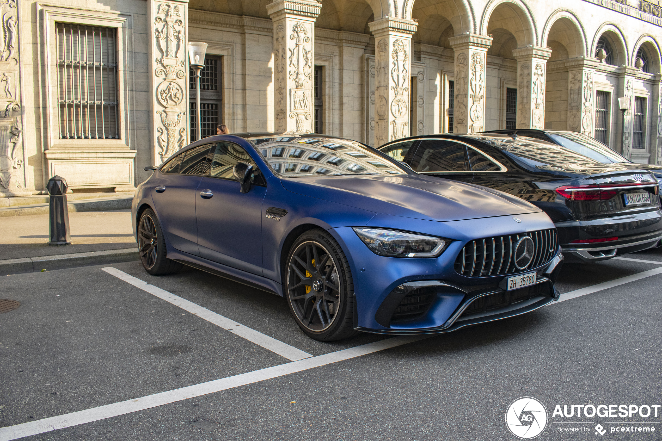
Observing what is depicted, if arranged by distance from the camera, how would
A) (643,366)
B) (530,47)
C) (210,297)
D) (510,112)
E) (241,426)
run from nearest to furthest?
(241,426) → (643,366) → (210,297) → (530,47) → (510,112)

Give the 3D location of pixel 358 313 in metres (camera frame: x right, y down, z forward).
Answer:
(0.18, 0.62, 3.62)

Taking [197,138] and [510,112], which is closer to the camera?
[197,138]

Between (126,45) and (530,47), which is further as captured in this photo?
(530,47)

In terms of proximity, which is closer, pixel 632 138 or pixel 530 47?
pixel 530 47

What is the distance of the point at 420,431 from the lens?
8.61 ft

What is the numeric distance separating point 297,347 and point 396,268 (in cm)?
95

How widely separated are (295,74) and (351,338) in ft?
39.1

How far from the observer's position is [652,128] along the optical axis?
3170 cm

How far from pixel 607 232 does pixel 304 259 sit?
325 centimetres

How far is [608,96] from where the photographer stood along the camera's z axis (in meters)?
29.0

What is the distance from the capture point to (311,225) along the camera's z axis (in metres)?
3.98

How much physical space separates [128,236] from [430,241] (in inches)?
243

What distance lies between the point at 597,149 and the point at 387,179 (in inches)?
168

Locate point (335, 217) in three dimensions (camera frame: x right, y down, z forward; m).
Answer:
(0.03, -0.02, 3.78)

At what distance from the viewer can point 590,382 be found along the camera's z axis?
318 cm

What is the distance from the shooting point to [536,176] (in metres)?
5.74

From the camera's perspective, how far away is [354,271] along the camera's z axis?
141 inches

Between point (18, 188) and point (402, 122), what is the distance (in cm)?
1086

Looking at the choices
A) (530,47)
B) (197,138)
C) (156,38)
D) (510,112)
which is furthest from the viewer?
(510,112)

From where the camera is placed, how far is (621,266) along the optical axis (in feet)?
22.4

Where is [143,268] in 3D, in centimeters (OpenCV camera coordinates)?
(-225, 58, 655)

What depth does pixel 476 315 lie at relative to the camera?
3656 millimetres
